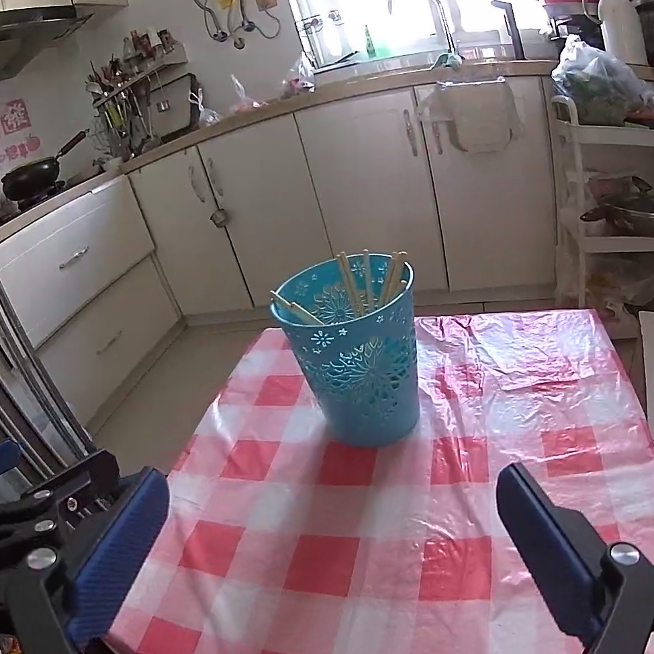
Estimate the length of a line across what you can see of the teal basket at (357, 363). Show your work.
True size ≈ 16.9 cm
Edge pixels: (341, 277), (348, 445)
Size in the image = √((348 − 341)² + (445 − 277)²) = 168 px
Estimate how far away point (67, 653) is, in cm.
4.2
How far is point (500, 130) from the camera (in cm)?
87.9
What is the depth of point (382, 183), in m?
1.17
